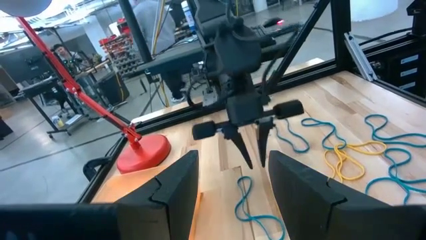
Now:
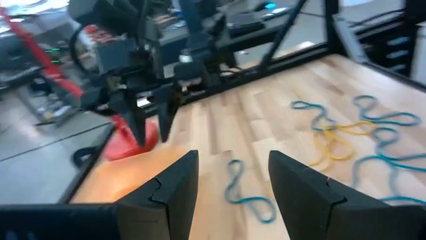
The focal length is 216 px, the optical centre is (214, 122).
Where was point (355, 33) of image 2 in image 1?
[365, 51]
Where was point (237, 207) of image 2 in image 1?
[246, 224]
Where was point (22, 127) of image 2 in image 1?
[36, 134]
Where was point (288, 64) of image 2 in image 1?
[298, 80]
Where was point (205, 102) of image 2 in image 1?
[215, 116]
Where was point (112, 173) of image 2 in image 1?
[124, 186]
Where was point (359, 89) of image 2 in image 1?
[370, 108]
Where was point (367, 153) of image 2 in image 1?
[378, 174]
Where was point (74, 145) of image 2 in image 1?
[85, 154]
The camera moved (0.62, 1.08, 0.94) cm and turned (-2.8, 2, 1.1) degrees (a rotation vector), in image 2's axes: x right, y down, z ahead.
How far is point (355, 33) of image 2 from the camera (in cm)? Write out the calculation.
Match in image 1: (365, 51)
Lens distortion: small
Corrected for the turn = (365, 51) rotated by (2.8, -2, -1.1) degrees = (355, 38)
Shift in y = 38 − 33 = 5 px, too small to triangulate
Depth ≈ 63.3 cm
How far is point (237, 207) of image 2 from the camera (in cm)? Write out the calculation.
Match in image 1: (246, 224)
Lens distortion: small
Corrected for the turn = (246, 224) rotated by (2.8, -2, -1.1) degrees = (240, 210)
Shift in x = 240 − 237 = 3 px, too small to triangulate
Depth ≈ 31.8 cm
